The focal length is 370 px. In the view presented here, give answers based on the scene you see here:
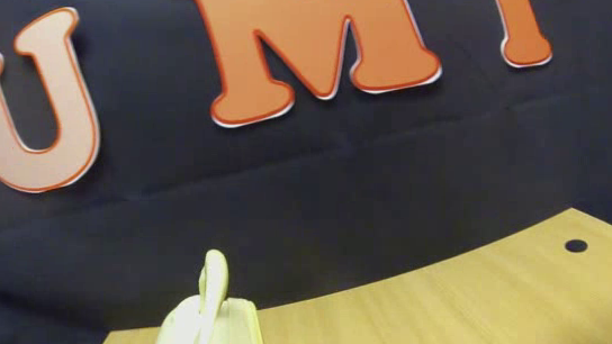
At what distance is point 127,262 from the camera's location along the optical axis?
0.58 meters

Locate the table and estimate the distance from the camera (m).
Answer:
[486, 305], 0.521 m

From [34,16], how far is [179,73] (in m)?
0.31

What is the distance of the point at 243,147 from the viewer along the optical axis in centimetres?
57.7

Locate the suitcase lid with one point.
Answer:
(210, 316)

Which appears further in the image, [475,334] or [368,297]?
[368,297]

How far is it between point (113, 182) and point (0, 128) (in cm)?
25.5

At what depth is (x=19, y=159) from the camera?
49.1cm

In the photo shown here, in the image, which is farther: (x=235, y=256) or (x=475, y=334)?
(x=235, y=256)

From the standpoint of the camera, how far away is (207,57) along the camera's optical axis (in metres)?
0.53

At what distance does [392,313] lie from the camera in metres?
0.57

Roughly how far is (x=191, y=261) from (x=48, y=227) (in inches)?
11.21

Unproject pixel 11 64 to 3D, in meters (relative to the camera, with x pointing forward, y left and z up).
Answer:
(0.453, 0.495, 0.238)

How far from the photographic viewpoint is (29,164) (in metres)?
0.50

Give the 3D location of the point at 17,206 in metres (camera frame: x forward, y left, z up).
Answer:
(0.504, 0.525, -0.065)

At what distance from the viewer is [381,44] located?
1.890 feet

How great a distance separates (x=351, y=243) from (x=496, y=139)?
40.3 cm

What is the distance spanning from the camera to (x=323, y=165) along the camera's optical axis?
2.021 feet
